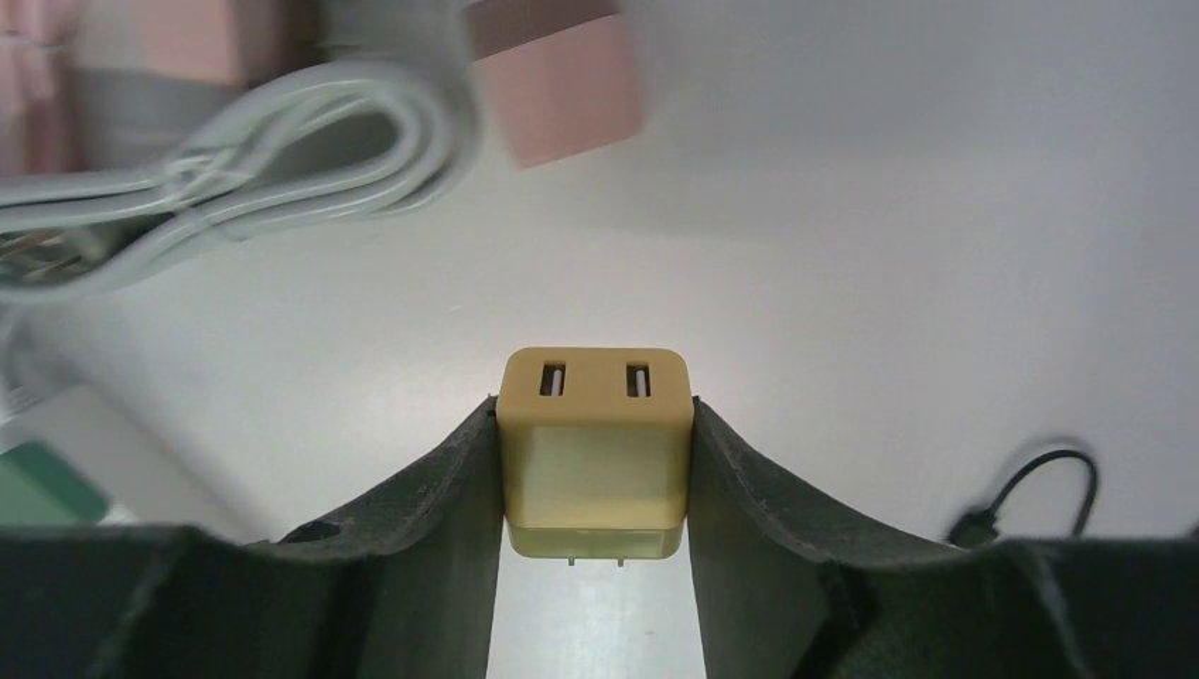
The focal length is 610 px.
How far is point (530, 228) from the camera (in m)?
0.211
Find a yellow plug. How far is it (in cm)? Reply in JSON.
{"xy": [594, 384], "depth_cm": 12.6}
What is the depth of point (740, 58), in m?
0.183
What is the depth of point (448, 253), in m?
0.218
